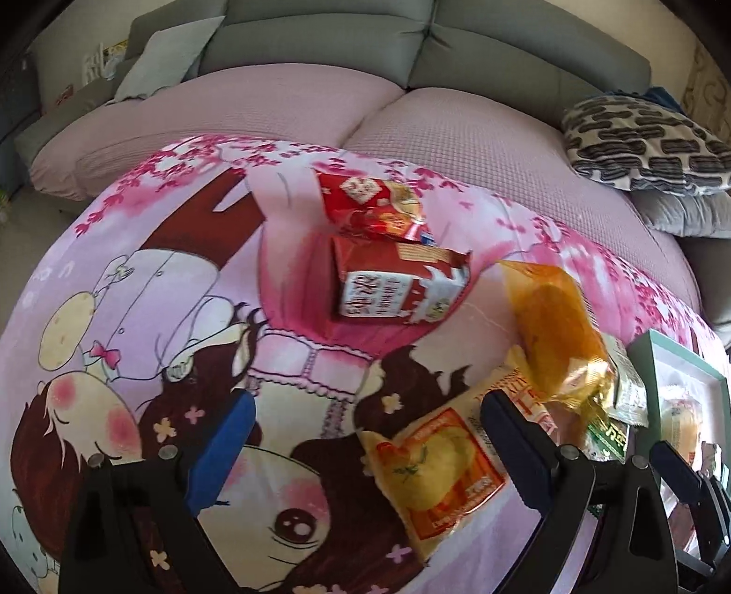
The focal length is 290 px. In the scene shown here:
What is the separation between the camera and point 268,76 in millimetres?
518

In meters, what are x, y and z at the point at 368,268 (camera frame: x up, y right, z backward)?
(0.013, 0.001, -0.130)

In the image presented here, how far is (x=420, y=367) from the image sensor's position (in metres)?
0.148

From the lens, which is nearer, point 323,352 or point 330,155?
point 323,352

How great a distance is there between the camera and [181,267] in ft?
0.505

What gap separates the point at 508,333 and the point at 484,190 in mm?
171

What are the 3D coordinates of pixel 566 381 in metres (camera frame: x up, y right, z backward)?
(-0.038, 0.093, -0.105)

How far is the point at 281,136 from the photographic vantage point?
33.0 centimetres

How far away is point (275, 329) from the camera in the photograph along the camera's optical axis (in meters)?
0.147

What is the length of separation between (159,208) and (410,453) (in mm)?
249

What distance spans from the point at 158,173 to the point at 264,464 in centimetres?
28.6

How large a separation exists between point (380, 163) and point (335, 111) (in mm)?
233

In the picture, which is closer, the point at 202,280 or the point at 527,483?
the point at 527,483

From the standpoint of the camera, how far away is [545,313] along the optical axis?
13.2 cm

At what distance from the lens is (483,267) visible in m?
0.197

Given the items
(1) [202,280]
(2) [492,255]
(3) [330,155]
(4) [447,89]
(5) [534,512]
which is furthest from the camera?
(4) [447,89]

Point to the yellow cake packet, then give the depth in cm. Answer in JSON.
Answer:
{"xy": [438, 463], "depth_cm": 9.6}

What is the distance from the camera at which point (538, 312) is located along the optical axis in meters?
0.136
